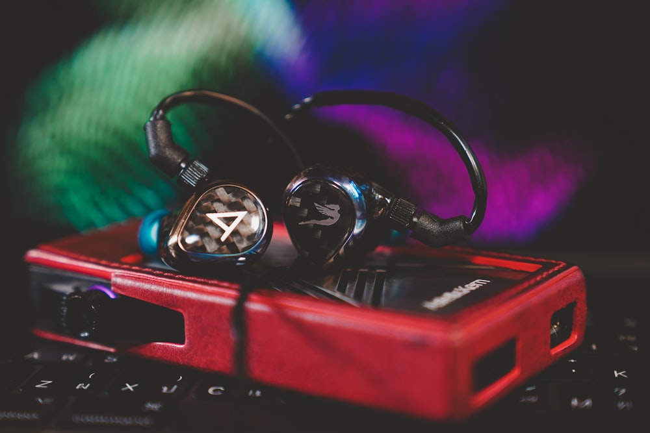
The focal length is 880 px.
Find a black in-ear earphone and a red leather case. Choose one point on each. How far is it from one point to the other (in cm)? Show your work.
Black in-ear earphone: pixel (364, 203), depth ≈ 22.7 cm
Red leather case: pixel (341, 329), depth ≈ 19.9 cm
Difference across the image ≈ 3.0 cm
Depth difference = 22.7 - 19.9 = 2.8 cm
Total distance = sqrt(difference across the image^2 + depth difference^2) = sqrt(3.0^2 + 2.8^2) = 4.1 cm
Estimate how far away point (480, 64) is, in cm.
30.4
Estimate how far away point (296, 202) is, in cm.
23.3
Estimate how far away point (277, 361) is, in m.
0.209
